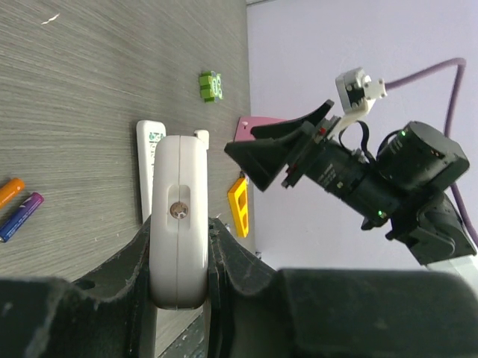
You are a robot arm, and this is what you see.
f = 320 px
<question>What's the depth of the white plastic remote control at x=178, y=235 in this frame in m? Answer in a sentence.</question>
<answer>The distance from the camera to the white plastic remote control at x=178, y=235 is 0.096 m.</answer>
<question>Please report the distance between the lens and the blue-purple battery at x=33, y=201. (Unit: m) Answer in a sentence.</question>
<answer>The camera is separated from the blue-purple battery at x=33, y=201 by 0.244 m.</answer>
<question>How wide is the white plastic remote control at x=178, y=235, for grasping purposes in m? Answer in a sentence.</question>
<answer>The real width of the white plastic remote control at x=178, y=235 is roughly 0.017 m.</answer>
